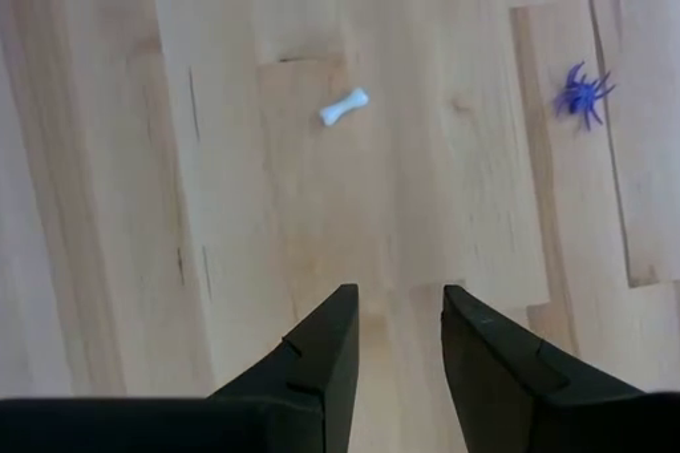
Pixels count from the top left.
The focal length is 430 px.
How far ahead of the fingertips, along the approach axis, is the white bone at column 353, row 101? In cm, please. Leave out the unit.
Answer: 13
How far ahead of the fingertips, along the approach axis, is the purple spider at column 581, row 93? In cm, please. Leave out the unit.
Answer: 14
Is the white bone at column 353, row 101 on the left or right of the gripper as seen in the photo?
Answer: left
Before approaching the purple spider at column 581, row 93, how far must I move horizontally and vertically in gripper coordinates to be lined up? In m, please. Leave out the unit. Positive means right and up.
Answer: 0.10, 0.05
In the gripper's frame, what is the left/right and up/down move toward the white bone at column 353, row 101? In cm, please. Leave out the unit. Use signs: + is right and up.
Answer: -2, 4
